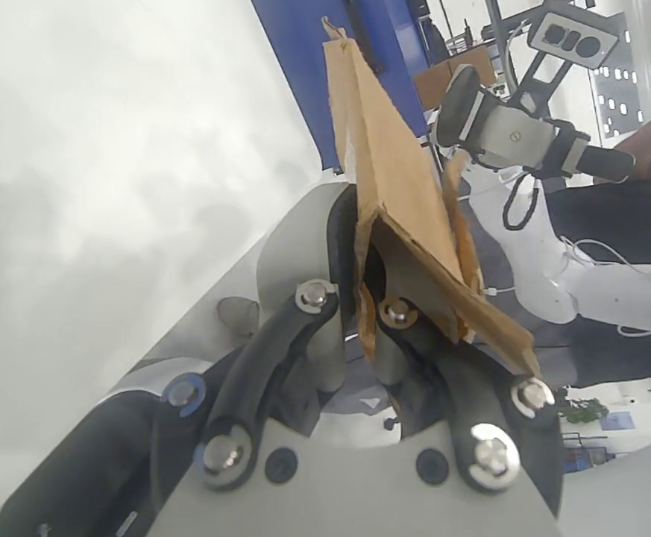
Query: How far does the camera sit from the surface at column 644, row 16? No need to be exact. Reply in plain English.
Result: From the lens, the surface at column 644, row 16 is about 459 cm away.
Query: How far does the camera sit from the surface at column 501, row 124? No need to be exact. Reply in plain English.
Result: From the lens, the surface at column 501, row 124 is about 27 cm away.
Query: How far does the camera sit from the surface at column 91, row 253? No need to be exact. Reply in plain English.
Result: From the lens, the surface at column 91, row 253 is about 29 cm away.
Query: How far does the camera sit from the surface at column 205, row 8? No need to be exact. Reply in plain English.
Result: From the lens, the surface at column 205, row 8 is about 44 cm away.
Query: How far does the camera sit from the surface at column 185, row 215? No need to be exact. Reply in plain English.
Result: From the lens, the surface at column 185, row 215 is about 37 cm away.
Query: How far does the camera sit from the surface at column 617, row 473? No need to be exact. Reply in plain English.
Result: From the lens, the surface at column 617, row 473 is about 31 cm away.
